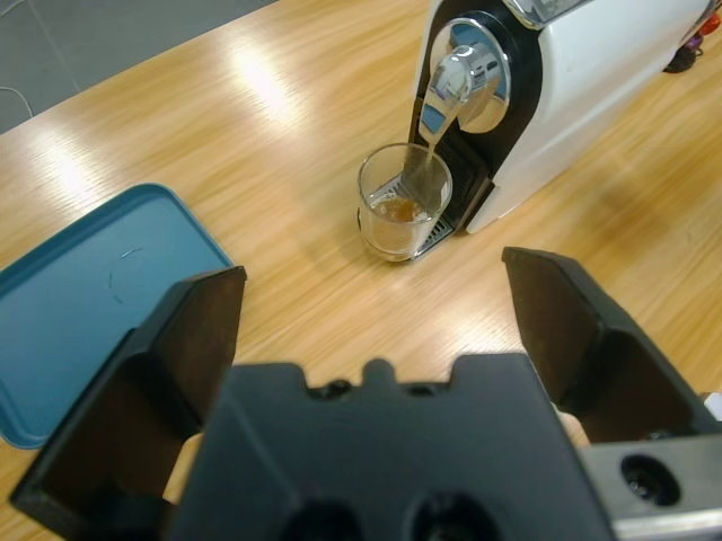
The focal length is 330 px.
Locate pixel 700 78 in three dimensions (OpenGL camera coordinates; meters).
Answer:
(0.478, 0.309, -0.459)

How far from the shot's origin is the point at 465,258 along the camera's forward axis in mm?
360

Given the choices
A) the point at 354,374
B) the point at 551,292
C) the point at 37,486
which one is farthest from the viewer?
the point at 354,374

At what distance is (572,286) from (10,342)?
1.485 ft

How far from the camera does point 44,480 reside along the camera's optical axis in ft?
0.16

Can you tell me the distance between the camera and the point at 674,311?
354 millimetres

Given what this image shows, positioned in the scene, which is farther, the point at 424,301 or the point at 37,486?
the point at 424,301

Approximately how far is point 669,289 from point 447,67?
0.35m

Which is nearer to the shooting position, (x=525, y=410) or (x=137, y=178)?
(x=525, y=410)

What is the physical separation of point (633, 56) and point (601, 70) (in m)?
0.04

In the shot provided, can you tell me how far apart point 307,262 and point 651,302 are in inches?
14.55

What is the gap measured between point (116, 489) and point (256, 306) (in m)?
0.28

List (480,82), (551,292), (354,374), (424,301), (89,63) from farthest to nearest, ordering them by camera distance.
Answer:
(89,63)
(424,301)
(354,374)
(480,82)
(551,292)

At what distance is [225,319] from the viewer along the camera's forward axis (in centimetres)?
10.5

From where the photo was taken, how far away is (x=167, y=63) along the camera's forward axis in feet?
1.34

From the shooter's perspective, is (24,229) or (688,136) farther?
(688,136)

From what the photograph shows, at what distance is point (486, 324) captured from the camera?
1.118ft

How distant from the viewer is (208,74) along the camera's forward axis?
1.336ft

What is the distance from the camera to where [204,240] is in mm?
344

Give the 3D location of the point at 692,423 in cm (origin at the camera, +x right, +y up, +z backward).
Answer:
(5.5, -2.2, -5.6)

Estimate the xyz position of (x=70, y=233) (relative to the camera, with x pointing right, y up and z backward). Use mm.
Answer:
(-301, 59, -333)

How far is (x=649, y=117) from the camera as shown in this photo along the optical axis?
1.408ft

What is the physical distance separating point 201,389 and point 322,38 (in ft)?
1.63
